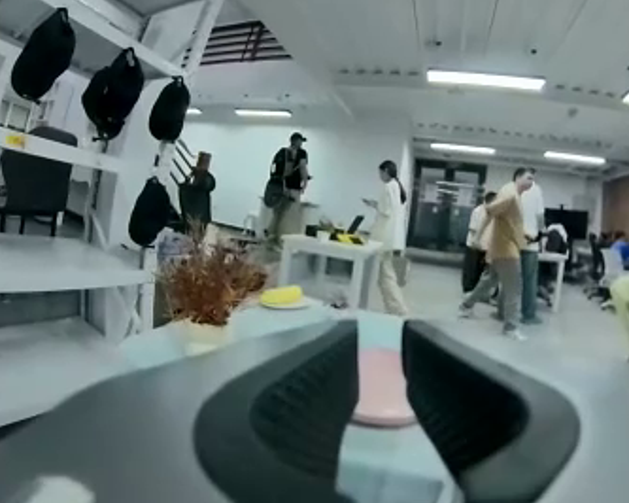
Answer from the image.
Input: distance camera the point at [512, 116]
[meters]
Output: 3.39
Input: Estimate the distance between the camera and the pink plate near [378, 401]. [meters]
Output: 0.49
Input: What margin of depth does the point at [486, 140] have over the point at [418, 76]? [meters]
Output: 0.88
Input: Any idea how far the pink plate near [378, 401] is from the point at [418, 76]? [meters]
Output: 3.84
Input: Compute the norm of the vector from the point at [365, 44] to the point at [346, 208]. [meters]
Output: 2.54
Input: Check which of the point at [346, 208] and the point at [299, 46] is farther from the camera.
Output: point at [346, 208]
